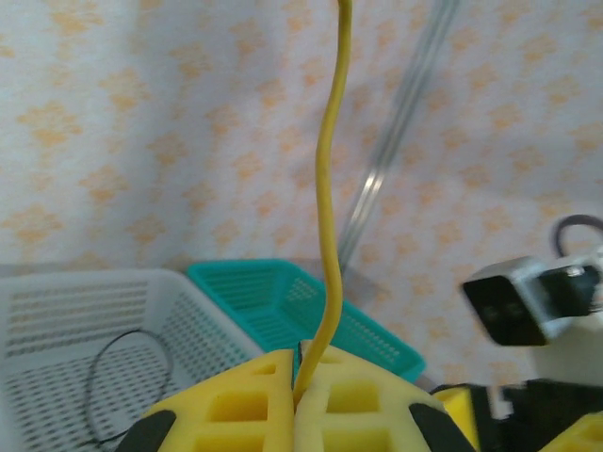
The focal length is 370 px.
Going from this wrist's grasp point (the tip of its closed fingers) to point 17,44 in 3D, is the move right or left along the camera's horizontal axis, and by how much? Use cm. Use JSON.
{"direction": "left", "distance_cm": 27.9}

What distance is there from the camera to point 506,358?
672 millimetres

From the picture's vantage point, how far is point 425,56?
77.4 centimetres

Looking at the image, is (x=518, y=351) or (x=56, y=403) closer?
(x=56, y=403)

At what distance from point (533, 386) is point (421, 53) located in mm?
751

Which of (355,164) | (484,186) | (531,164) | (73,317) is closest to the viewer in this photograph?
(73,317)

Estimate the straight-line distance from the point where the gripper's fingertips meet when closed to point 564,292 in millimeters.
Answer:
153

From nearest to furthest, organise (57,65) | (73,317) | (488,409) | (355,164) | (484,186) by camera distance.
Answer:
(488,409), (57,65), (73,317), (484,186), (355,164)

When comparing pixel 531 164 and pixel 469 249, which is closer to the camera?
pixel 531 164

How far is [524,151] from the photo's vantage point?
66.5 centimetres

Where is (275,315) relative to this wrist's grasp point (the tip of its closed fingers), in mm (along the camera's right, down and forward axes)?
(-45, 147, 662)

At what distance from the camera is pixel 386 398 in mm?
66

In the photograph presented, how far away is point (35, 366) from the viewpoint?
440 millimetres

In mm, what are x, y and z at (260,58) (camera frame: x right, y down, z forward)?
(-54, -251, 550)

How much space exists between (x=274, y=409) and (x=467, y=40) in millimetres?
853

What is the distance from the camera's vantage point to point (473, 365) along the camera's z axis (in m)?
0.708

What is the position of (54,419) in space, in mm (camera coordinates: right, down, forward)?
(-257, 204, 389)

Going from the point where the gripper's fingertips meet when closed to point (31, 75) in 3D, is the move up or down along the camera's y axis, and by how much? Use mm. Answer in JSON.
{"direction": "up", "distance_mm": 192}

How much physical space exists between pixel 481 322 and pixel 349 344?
1.573ft

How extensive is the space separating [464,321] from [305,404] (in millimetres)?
754

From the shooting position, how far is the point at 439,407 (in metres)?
0.062

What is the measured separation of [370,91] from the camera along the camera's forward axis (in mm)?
743

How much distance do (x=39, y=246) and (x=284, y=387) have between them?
502 mm

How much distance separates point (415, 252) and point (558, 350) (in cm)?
62.2

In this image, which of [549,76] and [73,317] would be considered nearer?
[73,317]

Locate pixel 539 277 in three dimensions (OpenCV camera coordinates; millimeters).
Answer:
(121, 25, 184)

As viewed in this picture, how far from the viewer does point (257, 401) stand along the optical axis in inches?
2.76
